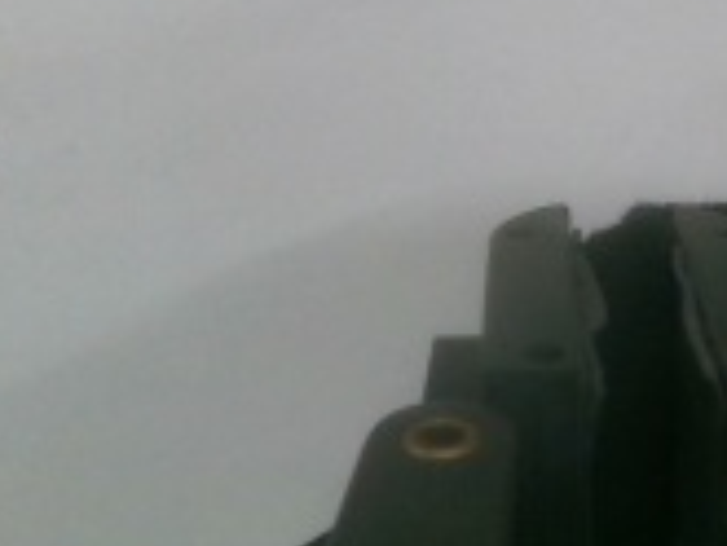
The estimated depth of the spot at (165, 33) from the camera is 6.2 inches.
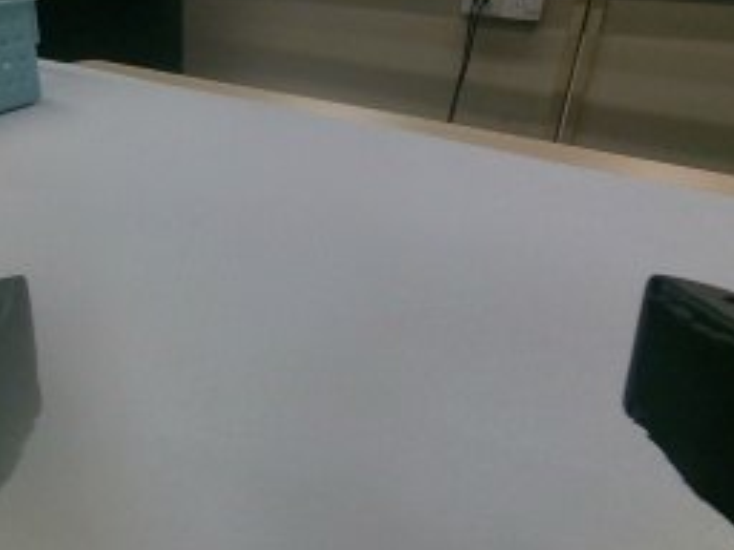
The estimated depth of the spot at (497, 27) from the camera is 57.8 inches.
